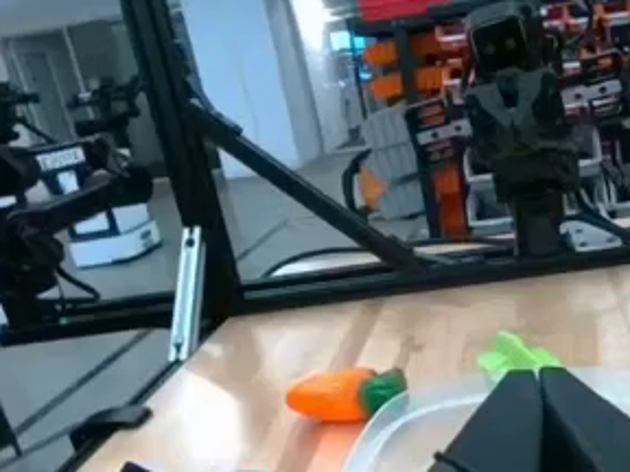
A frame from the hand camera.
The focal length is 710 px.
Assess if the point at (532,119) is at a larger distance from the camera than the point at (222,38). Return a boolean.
False
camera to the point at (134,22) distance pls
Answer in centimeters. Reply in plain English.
The estimated depth of the point at (134,22) from the camera is 78.7cm.
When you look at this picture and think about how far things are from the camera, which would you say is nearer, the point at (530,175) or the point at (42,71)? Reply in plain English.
Comparing how far the point at (530,175) and the point at (42,71) are from the camera, the nearer is the point at (530,175).
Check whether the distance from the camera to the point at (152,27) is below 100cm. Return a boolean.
True
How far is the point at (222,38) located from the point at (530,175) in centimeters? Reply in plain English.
A straight line from the point at (222,38) to the point at (530,175) would be 494.8cm long.
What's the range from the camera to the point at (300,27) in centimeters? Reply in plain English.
In camera coordinates, the point at (300,27) has a depth of 527.3cm.
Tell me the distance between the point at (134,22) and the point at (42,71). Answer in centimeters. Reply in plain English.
Going straight from the point at (134,22) to the point at (42,71) covers 469.0cm.
